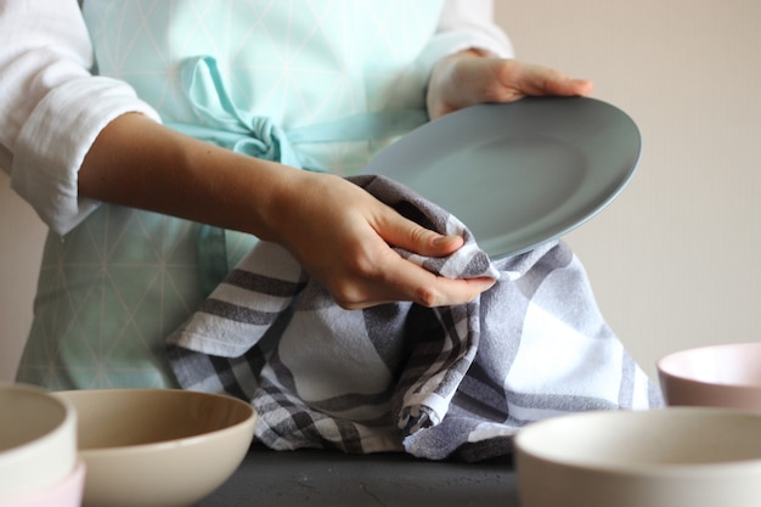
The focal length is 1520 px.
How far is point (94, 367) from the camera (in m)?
1.475
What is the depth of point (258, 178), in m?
1.286
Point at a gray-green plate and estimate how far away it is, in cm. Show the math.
Position in the image: (519, 165)
Opposite edges: (366, 170), (638, 158)
Span in pixels = sqrt((638 - 366)^2 + (170 - 158)^2) = 272 px
Actual span: about 25.3 cm
Depth = focal length * actual span / span in pixels = 1520 * 25.3 / 272 = 141.4 cm
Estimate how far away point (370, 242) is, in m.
1.198
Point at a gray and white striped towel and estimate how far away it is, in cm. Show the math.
Position in the image: (409, 350)
Opposite edges: (168, 347), (627, 354)
Span in pixels = sqrt((627 - 168)^2 + (354 - 347)^2) = 459 px
Actual span: about 39.2 cm
Depth = focal length * actual span / span in pixels = 1520 * 39.2 / 459 = 129.8 cm
